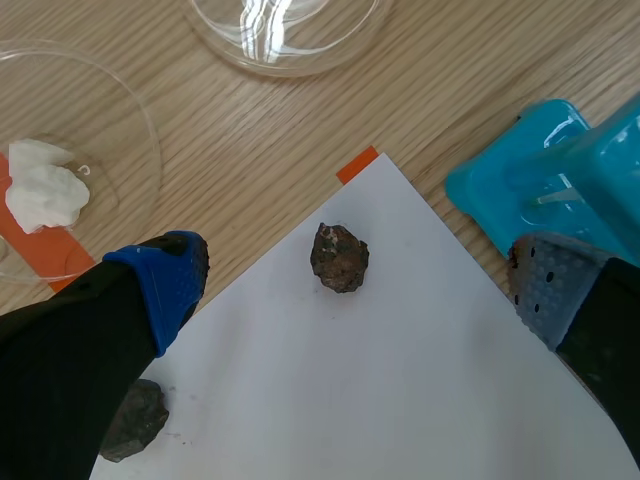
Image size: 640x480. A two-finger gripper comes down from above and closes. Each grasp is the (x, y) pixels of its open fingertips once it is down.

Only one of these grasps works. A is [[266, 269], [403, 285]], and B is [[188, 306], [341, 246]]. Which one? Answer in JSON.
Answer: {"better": "A", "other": "finger_hits_object"}

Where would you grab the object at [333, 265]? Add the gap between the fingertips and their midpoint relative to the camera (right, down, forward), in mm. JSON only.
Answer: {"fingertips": [[328, 316], [345, 199]], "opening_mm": 46, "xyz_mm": [5, 4, 156]}

